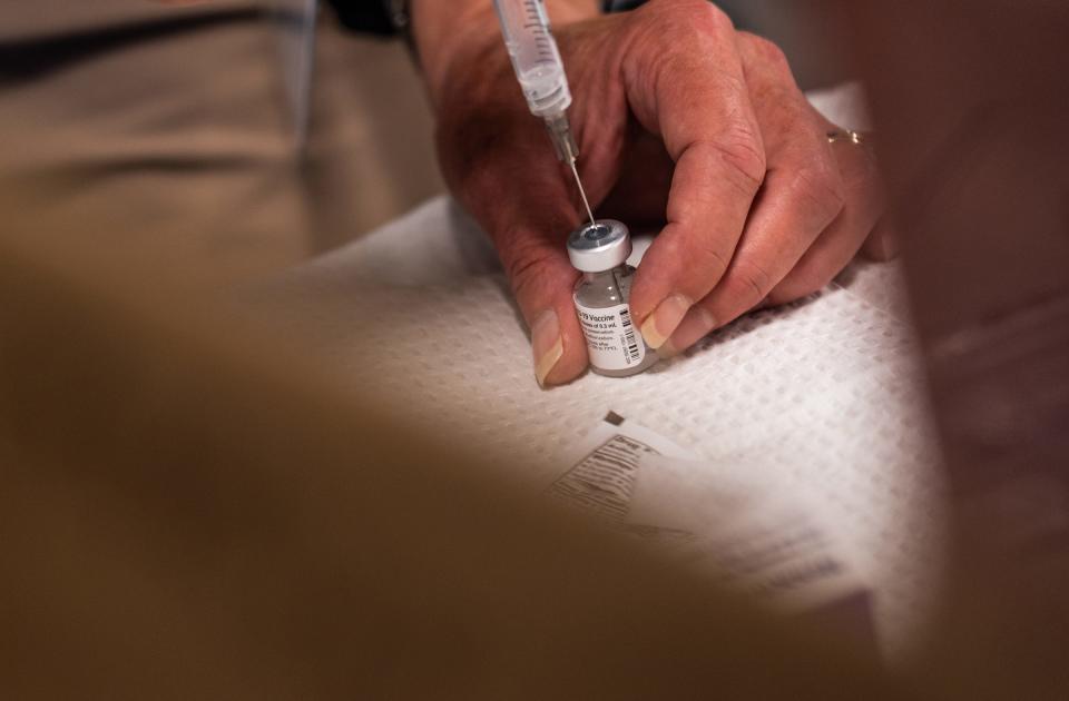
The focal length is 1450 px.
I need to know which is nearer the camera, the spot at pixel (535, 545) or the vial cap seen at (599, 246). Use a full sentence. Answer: For the spot at pixel (535, 545) versus the vial cap seen at (599, 246), closer to the camera is the spot at pixel (535, 545).
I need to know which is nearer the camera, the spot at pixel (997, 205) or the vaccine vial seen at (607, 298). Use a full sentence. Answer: For the spot at pixel (997, 205) versus the vaccine vial seen at (607, 298), closer to the camera is the spot at pixel (997, 205).
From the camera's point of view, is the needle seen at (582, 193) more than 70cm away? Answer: no
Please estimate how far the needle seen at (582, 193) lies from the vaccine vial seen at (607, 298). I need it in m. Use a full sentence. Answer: The distance separating the needle seen at (582, 193) and the vaccine vial seen at (607, 298) is roughly 0.030m.
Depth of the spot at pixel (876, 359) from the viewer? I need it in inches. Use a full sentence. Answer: Measured from the camera, the spot at pixel (876, 359) is 12.3in away.
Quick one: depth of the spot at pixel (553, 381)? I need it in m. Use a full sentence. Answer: From where the picture was taken, the spot at pixel (553, 381) is about 0.336m away.
